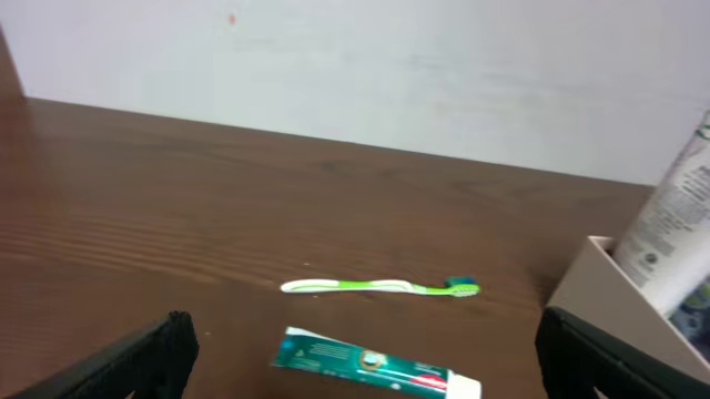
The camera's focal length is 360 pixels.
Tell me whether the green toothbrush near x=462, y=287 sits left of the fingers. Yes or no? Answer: No
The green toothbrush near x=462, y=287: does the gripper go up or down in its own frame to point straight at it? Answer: To aim directly at the green toothbrush near x=462, y=287, the end effector must shift, in its own frame, down.
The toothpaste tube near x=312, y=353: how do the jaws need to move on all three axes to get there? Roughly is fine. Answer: Shift 33 millimeters left, 141 millimeters down and 114 millimeters forward.
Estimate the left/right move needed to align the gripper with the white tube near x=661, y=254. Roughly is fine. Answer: Best guess: 205 millimeters right.
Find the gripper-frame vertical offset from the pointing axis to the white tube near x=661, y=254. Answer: The gripper's vertical error to the white tube near x=661, y=254, expressed in its own frame, is 66 millimeters down.
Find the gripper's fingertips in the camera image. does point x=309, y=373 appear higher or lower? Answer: Point x=309, y=373 is lower in the camera image.
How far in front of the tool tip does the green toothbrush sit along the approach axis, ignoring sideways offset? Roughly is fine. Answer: 205 millimeters or so.
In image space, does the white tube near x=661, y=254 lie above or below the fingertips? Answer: In the photo, the white tube near x=661, y=254 is above the fingertips.
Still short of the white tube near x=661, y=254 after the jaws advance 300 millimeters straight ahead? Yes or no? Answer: No
